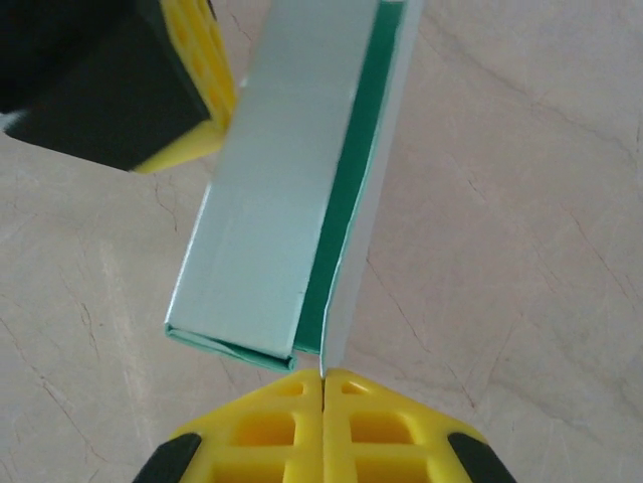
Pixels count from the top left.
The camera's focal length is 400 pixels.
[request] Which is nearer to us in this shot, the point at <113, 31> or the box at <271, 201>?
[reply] The point at <113, 31>.
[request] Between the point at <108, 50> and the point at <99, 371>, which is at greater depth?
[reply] The point at <99, 371>.
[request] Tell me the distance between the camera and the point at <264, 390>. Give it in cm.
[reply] 8.0 cm.
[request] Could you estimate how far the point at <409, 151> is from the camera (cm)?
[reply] 24.6 cm.
